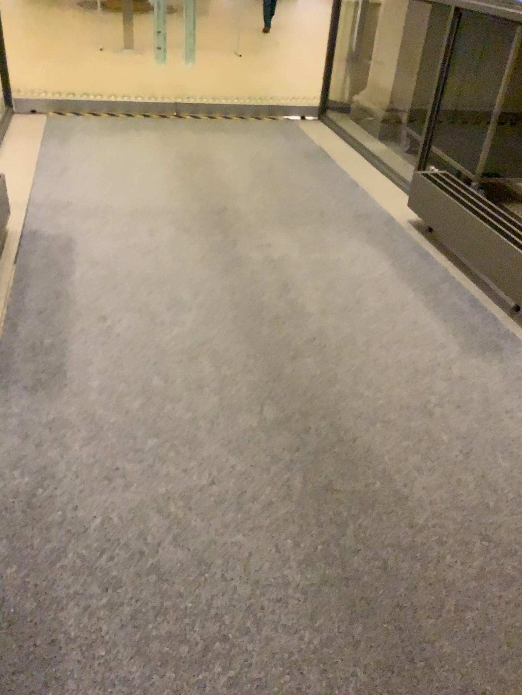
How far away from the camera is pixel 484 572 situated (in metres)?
1.54

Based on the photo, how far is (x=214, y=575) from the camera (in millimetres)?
1478

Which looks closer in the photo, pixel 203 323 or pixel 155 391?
pixel 155 391

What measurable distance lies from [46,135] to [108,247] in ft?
6.49

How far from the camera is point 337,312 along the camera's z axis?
2605mm

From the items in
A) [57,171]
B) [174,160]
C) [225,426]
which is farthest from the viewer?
[174,160]

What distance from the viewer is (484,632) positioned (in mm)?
1404

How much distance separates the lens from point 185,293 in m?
2.64

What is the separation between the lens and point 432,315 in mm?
2635

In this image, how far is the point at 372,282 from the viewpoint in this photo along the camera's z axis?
2863 millimetres

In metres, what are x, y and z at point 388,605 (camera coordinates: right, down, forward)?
(0.32, 0.66, 1.44)

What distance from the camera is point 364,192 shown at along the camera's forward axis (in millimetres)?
3904

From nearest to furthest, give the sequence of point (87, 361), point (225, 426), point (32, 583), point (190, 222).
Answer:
1. point (32, 583)
2. point (225, 426)
3. point (87, 361)
4. point (190, 222)

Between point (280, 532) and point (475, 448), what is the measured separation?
760 millimetres

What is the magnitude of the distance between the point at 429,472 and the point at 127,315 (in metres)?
1.36

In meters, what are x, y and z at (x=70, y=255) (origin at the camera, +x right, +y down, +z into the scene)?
(-0.93, -0.42, 2.85)

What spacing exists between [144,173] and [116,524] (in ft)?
9.28

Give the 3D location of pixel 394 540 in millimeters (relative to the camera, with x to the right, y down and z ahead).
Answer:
(369, 552, 1603)

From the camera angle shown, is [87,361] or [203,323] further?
[203,323]

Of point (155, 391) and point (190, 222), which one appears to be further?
point (190, 222)

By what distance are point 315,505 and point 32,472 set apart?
831 mm

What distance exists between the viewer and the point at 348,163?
14.5ft

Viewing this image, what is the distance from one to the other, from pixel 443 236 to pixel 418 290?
1.73 ft
